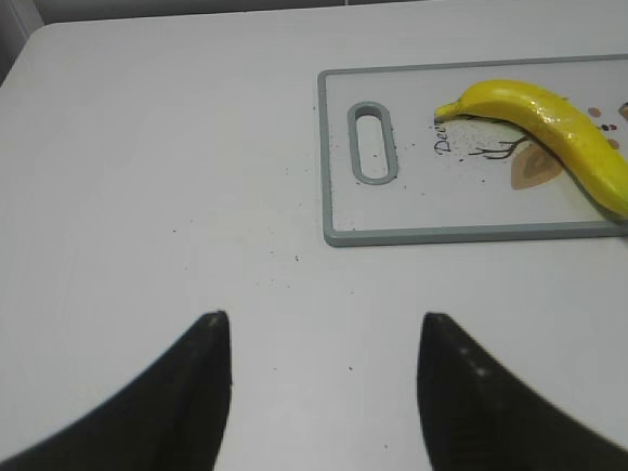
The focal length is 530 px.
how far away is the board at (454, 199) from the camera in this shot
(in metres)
Approximately 0.432 metres.

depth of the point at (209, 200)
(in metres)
About 0.453 metres from the camera.

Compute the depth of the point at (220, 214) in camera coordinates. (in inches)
The depth is 17.4 inches.

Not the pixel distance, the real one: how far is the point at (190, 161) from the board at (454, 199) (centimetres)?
It comes to 23.6 centimetres.

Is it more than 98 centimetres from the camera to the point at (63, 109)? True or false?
false

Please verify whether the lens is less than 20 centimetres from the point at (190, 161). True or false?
false

